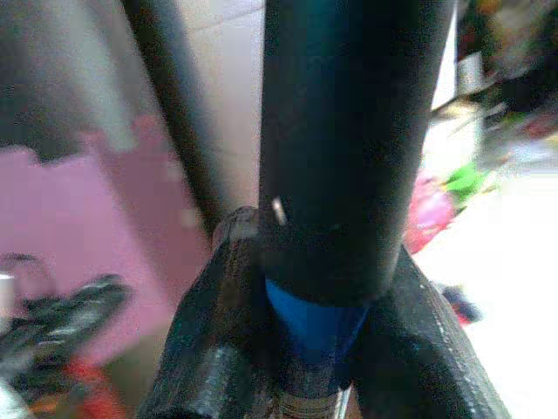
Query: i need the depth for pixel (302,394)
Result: Around 7.2 cm
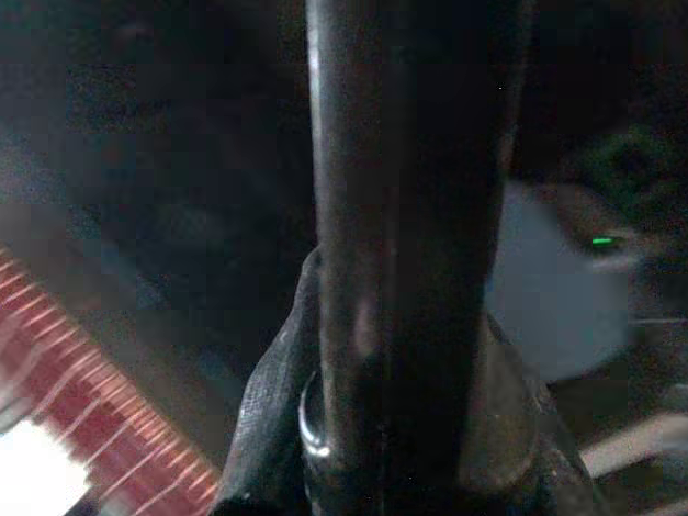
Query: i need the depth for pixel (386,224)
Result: Around 5.3 cm
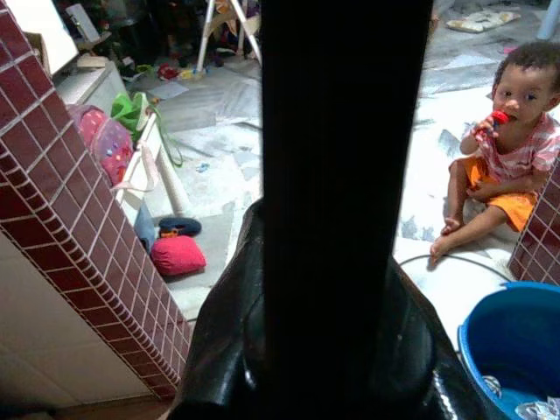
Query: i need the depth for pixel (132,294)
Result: Around 66.1 cm
